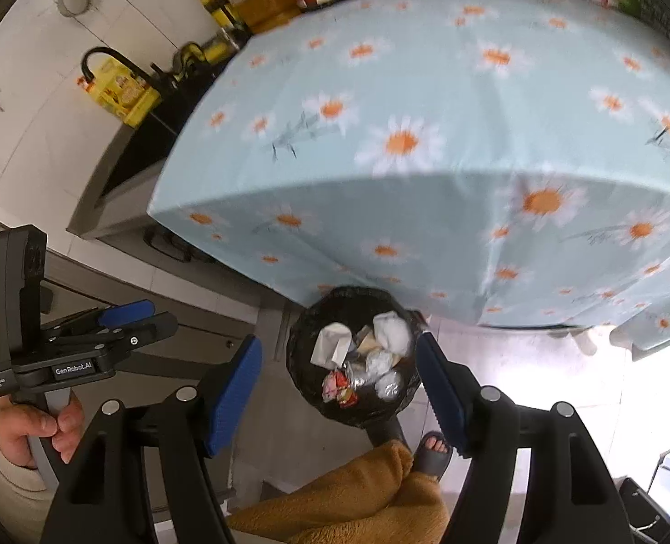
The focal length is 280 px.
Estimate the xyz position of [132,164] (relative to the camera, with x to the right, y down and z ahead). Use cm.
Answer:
(-53.9, -28.5, 55.7)

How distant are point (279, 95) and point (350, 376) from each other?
46.5cm

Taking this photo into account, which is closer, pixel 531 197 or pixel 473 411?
pixel 473 411

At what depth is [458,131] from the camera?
14.1 cm

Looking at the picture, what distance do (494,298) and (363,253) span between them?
0.200m

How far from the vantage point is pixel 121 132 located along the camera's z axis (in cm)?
54.8

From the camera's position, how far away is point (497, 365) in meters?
0.787

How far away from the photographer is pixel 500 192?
5.52 inches

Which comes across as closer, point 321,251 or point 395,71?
point 395,71

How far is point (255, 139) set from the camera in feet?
0.729

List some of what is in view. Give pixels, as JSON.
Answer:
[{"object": "cream sleeve", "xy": [7, 491]}]

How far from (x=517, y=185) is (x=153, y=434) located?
201 millimetres

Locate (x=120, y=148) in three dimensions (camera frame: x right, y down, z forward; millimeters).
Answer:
(-587, -334, 537)

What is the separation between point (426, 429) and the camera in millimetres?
819

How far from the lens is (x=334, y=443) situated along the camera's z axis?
3.024ft

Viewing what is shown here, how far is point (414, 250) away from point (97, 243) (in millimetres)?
787

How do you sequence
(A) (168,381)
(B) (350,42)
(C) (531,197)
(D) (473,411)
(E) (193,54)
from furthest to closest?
(A) (168,381), (E) (193,54), (B) (350,42), (C) (531,197), (D) (473,411)

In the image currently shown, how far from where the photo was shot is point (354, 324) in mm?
550
